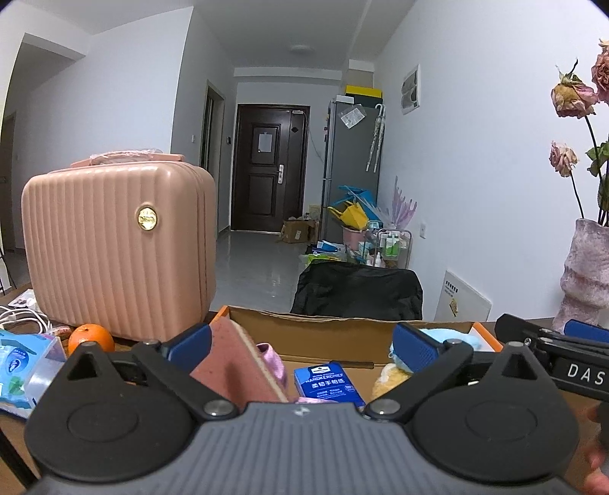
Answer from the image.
<question>Out of the point at (188,203) and the point at (293,221), which one is the farther away? Format: JSON</question>
<answer>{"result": "point at (293,221)"}</answer>
<question>Give the depth of the point at (244,267) relative to the camera. I need it in m. Format: JSON</question>
<answer>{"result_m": 3.06}</answer>
<question>Please tell me the depth of the point at (232,272) as seen from the camera. I need it in m. Format: JSON</question>
<answer>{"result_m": 2.90}</answer>
<question>Let me know the depth of the point at (89,107). I need it in m. Format: JSON</question>
<answer>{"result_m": 2.04}</answer>
<question>What depth does the camera see the point at (307,13) at? I need it in m. Format: JSON</question>
<answer>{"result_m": 2.11}</answer>
<question>how far away is the point at (450,100) from the camera in this shot
I need it in m. Format: JSON</question>
<answer>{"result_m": 1.26}</answer>
